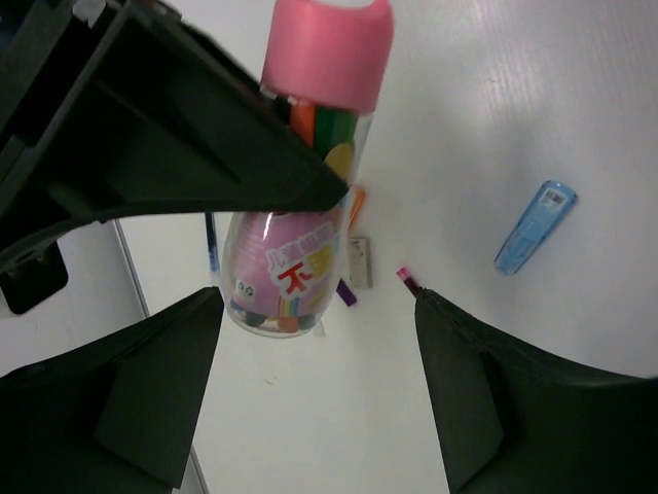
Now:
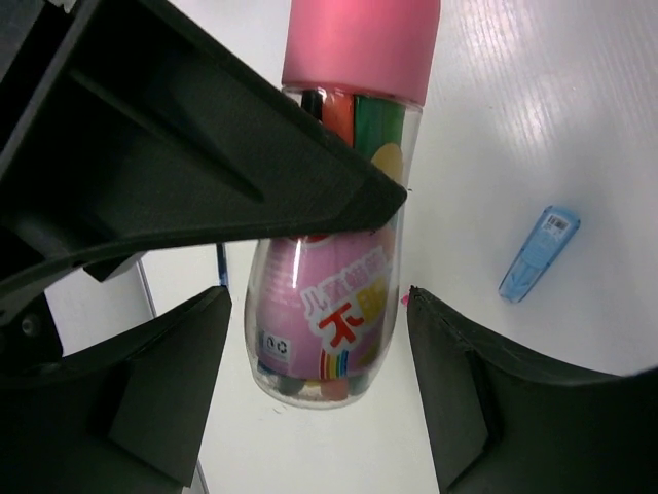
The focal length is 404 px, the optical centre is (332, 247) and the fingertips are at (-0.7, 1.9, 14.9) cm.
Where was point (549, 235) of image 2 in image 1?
[546, 209]
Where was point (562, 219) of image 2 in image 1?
[559, 194]
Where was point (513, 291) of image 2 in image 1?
[508, 263]
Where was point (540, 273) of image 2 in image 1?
[535, 245]
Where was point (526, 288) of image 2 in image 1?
[522, 260]
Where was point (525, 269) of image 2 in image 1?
[521, 241]
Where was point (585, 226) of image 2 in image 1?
[584, 200]
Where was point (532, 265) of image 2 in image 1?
[527, 237]
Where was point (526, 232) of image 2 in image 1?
[523, 206]
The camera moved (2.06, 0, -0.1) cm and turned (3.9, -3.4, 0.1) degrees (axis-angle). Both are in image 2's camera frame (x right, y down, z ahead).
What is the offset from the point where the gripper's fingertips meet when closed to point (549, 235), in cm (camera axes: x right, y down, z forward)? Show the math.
Same point in image 1: (546, 209)
Lens distortion: small
With the camera's turn undone = (546, 209) rotated by (-3.9, 3.4, -0.1) degrees = (577, 235)
Disparity in x = 577 - 549 = 28 px
Pixels from centre = 577 - 332 = 245 px
Depth = (focal length * move right - pixels from centre * move ahead) / disparity = (404 * 2.06 - 245 * (-0.1)) / 28 = (832.24 - (-24.5)) / 28 = 856.74 / 28 = 30.6 cm
Right of the camera ≈ 16.6 cm
Down from the camera ≈ -0.9 cm
From the fingertips = (right, down, depth) - fingertips = (16.6, -0.9, 30.6) - (-0.7, 1.9, 14.9) = (17.3, -2.8, 15.7) cm
Would closing now pinch that exact spot? no
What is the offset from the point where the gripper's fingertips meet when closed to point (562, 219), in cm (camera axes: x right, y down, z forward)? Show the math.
Same point in image 1: (559, 194)
Lens distortion: small
With the camera's turn undone = (559, 194) rotated by (-3.9, 3.4, -0.1) degrees = (590, 220)
Disparity in x = 590 - 562 = 28 px
Pixels from centre = 590 - 332 = 258 px
Depth = (focal length * move right - pixels from centre * move ahead) / disparity = (404 * 2.06 - 258 * (-0.1)) / 28 = (832.24 - (-25.8)) / 28 = 858.04 / 28 = 30.6 cm
Right of the camera ≈ 17.6 cm
Down from the camera ≈ -2.1 cm
From the fingertips = (right, down, depth) - fingertips = (17.6, -2.1, 30.6) - (-0.7, 1.9, 14.9) = (18.3, -4.0, 15.7) cm
Would closing now pinch that exact spot? no
